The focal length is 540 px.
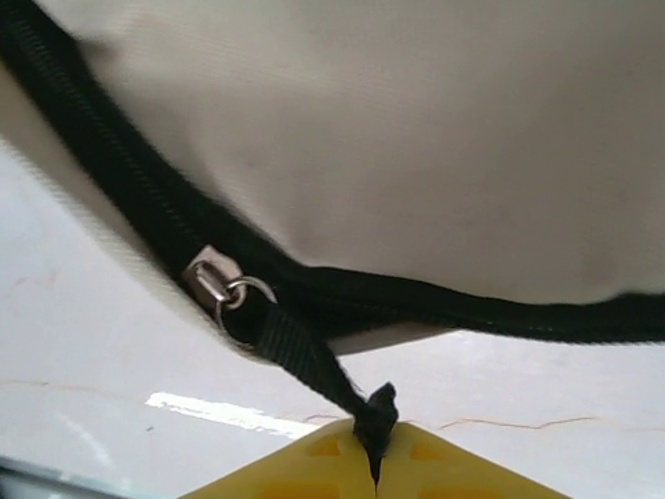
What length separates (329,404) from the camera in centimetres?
18.4

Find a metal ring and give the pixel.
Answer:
(228,291)

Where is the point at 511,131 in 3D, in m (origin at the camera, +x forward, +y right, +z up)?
(0.122, 0.041, 0.027)

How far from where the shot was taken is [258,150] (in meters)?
0.145

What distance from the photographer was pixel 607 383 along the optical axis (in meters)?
0.146

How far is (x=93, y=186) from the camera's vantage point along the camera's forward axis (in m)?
0.160

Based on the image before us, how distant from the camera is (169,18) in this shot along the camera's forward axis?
143 millimetres

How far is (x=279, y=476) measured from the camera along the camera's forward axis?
2.86 inches

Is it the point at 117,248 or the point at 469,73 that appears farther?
the point at 117,248

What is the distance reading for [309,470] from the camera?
0.074 meters

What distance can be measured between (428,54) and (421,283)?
0.058 meters

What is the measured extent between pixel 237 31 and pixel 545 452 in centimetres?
15.0

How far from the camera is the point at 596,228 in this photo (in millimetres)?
125

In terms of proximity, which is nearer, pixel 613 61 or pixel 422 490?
pixel 422 490

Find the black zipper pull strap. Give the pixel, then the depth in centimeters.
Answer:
(300, 348), 12.3 centimeters

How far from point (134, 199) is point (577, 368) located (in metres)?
0.133

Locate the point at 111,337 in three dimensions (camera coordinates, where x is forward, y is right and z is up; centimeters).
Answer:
(20.7, -8.2, -3.3)

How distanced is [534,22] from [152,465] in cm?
22.0

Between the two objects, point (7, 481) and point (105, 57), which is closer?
point (105, 57)
